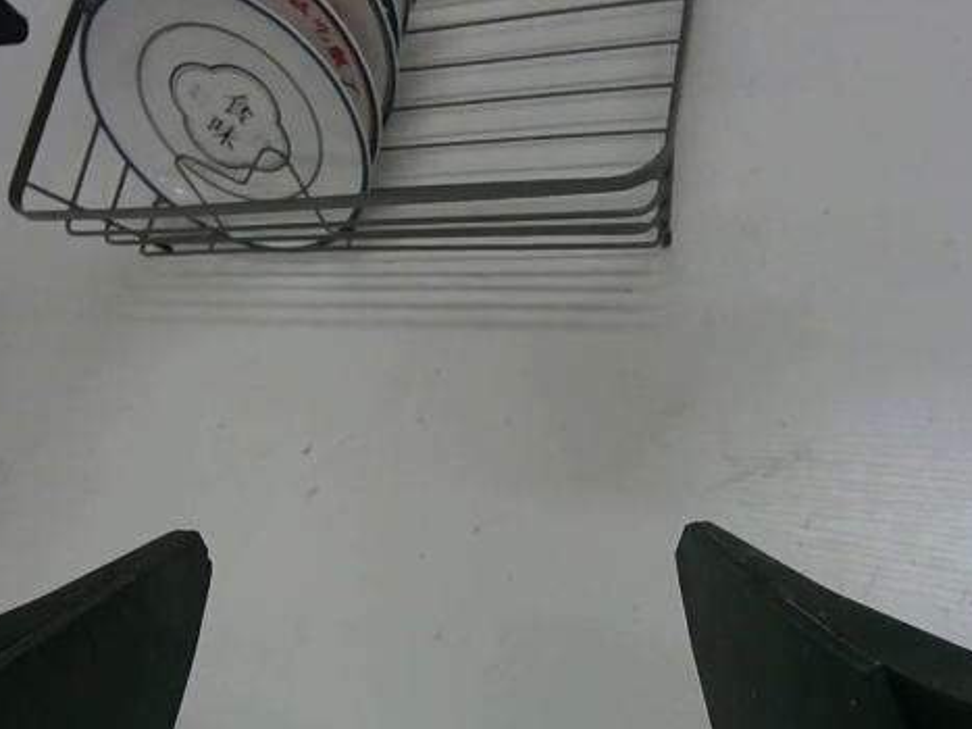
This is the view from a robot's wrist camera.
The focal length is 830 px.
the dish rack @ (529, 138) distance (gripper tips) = 0.416 m
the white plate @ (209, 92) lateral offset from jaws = 0.142 m to the left
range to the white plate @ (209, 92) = 0.468 m
